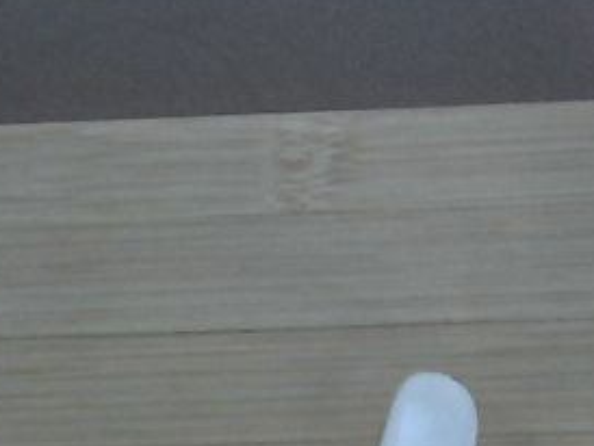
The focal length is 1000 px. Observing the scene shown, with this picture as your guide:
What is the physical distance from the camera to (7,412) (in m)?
0.193

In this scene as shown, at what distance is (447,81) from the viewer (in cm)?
20.6

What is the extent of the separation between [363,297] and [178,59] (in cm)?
6.2

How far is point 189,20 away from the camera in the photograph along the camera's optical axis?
20.7 cm

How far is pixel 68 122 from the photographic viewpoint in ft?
0.683

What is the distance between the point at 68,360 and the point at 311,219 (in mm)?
54

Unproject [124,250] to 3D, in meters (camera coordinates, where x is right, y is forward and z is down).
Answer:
(-0.033, 0.192, 0.005)

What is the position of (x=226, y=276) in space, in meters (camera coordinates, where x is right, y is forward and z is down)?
(-0.013, 0.192, 0.010)

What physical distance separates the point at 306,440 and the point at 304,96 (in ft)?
0.229

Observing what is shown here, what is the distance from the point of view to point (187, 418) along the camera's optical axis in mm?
192

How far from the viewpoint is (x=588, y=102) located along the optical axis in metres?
0.191

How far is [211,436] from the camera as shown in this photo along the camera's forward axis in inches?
7.58

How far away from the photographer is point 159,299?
0.631 ft

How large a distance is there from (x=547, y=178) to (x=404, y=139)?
0.093 feet

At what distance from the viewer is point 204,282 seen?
0.192 metres

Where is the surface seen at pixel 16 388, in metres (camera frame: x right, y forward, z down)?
(-0.054, 0.193, 0.032)

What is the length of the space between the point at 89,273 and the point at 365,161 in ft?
0.186

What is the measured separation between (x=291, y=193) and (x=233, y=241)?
0.014 meters
